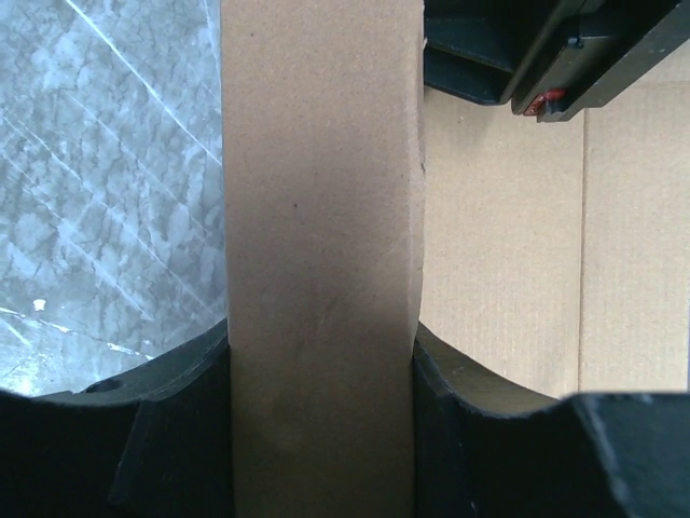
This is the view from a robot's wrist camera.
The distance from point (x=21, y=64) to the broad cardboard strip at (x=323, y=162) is 10.3 in.
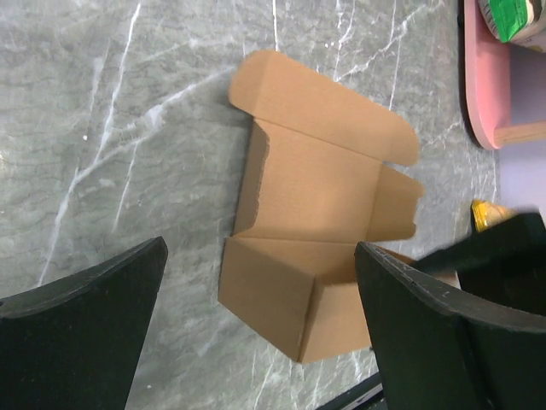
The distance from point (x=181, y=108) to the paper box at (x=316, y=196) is 5.2 in.
